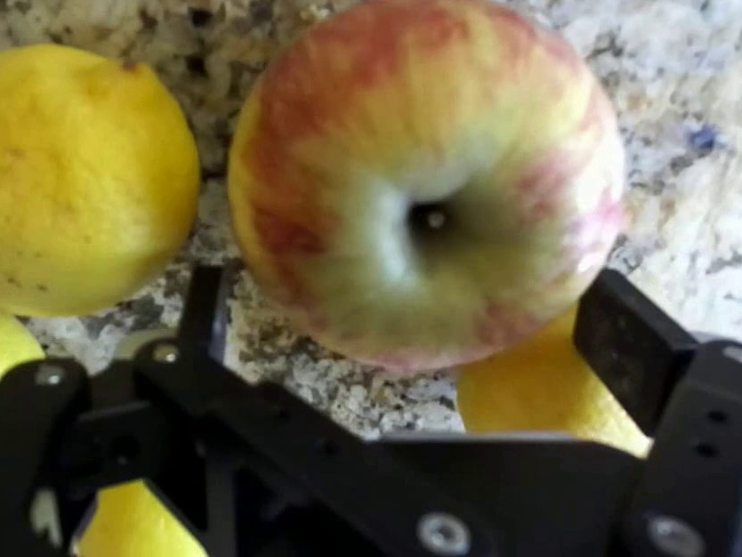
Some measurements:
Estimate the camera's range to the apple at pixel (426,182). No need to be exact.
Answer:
12 cm.
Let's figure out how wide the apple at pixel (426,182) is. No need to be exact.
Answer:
8 cm.
